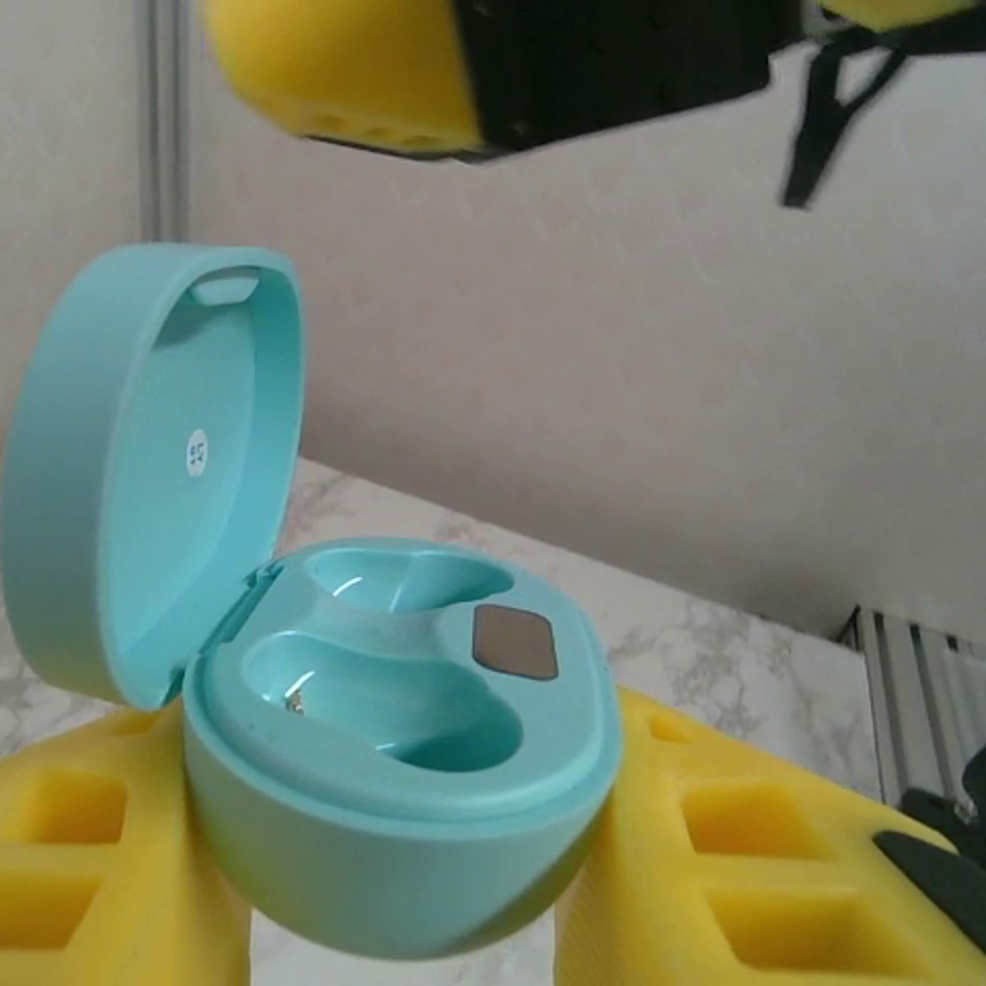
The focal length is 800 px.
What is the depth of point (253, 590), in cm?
8.9
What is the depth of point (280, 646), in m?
0.076
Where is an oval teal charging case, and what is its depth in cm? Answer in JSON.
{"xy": [405, 738], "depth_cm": 7.4}
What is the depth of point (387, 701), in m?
0.076
